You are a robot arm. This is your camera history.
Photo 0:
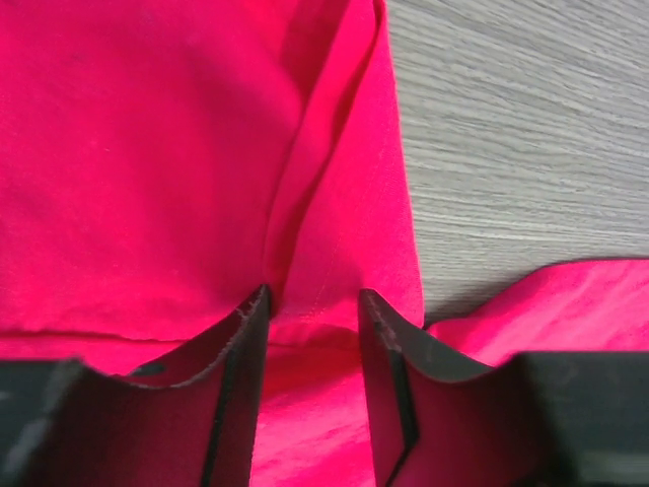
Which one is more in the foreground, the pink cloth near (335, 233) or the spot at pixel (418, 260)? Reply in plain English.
Closer: the pink cloth near (335, 233)
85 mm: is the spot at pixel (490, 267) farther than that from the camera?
Yes
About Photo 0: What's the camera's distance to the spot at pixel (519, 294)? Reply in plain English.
Approximately 201 mm.
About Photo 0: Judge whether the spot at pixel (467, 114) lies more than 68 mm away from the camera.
Yes
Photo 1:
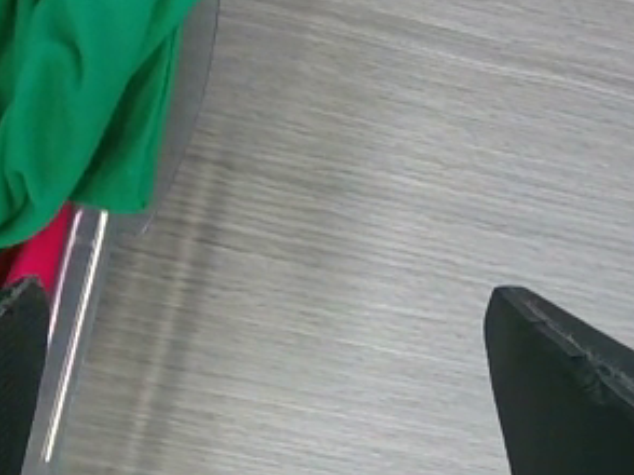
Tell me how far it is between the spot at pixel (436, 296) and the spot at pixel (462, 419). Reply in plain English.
Best guess: 50 mm.
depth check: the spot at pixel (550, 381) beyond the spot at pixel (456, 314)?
No
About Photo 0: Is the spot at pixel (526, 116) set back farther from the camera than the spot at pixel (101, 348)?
Yes
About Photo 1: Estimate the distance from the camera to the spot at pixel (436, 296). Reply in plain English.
The camera is 337 mm from the spot at pixel (436, 296).
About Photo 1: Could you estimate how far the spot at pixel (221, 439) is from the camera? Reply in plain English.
The camera is 335 mm from the spot at pixel (221, 439).
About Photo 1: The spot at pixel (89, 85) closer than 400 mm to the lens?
Yes
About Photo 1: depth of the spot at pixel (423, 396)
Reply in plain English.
339 mm, roughly.
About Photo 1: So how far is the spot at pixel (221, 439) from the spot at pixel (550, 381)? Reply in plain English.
approx 234 mm
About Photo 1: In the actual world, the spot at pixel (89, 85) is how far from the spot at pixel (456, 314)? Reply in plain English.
They're about 186 mm apart.
